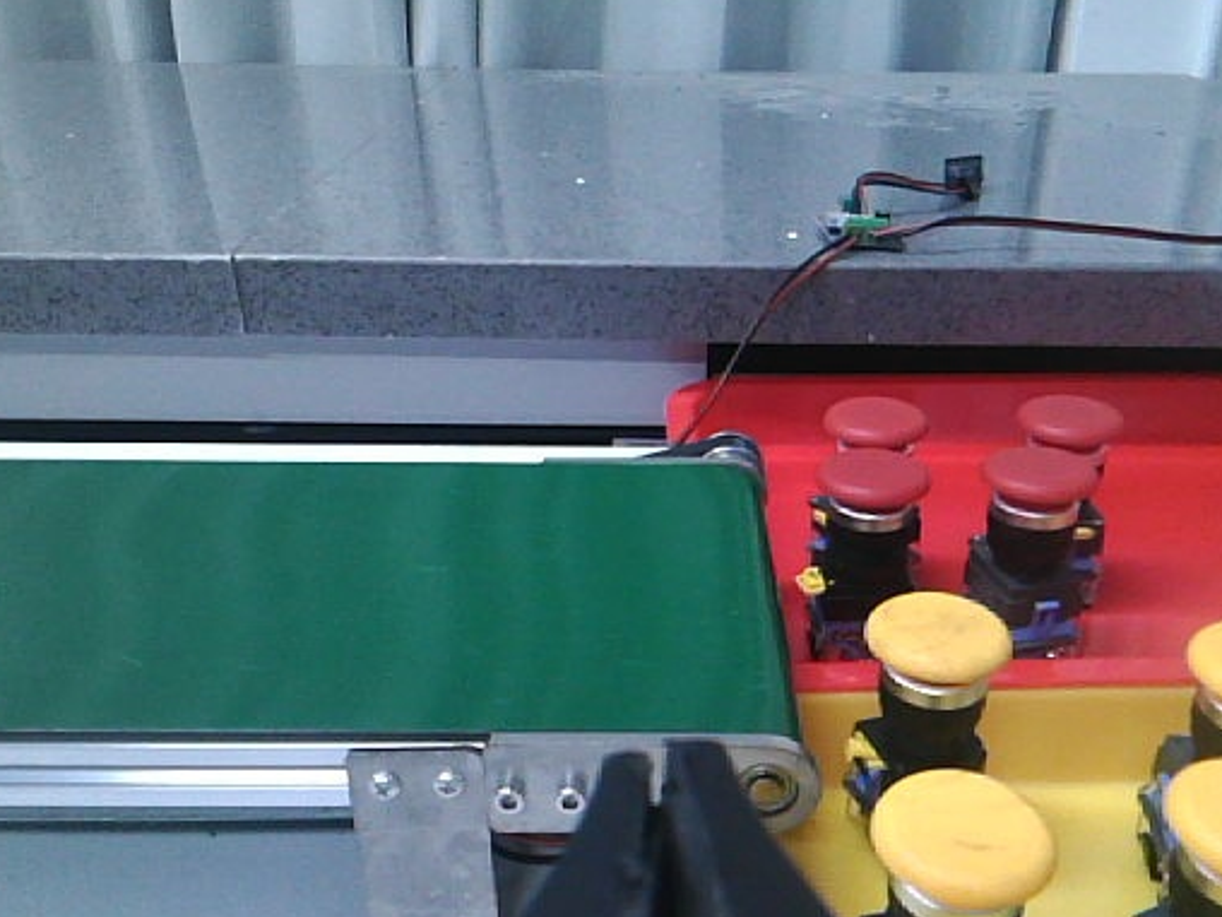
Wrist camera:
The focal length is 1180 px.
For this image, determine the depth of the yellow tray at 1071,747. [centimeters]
37.5 cm
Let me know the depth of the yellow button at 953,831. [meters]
0.255 m
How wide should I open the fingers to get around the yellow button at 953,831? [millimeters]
37 mm
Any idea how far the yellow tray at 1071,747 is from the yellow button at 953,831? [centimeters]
13.7 cm
